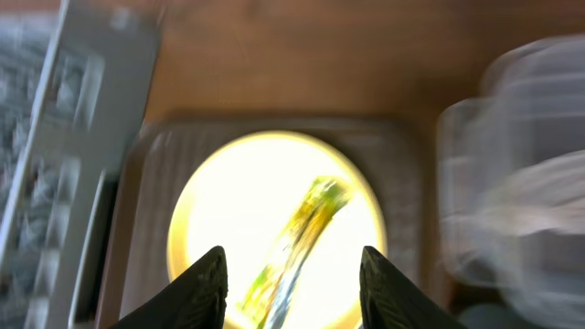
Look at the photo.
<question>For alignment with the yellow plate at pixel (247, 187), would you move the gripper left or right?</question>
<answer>left</answer>
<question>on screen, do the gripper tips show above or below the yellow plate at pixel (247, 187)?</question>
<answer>below</answer>
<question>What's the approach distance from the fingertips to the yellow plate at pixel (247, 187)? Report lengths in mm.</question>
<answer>165</answer>
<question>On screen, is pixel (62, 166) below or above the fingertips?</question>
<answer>above</answer>
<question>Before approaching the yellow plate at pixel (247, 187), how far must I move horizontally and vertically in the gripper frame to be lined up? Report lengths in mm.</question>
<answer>40 left; 62 down</answer>
